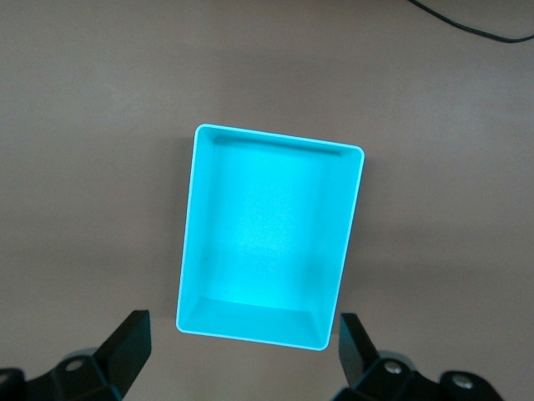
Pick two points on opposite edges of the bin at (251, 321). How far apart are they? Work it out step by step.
True size ≈ 24.3 cm
Edges: (185, 227), (347, 249)
Size in the image = √((347 - 185)² + (249 - 227)²) = 163 px
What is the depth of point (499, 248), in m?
0.569
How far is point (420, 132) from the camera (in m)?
0.540
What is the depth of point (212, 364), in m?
0.602
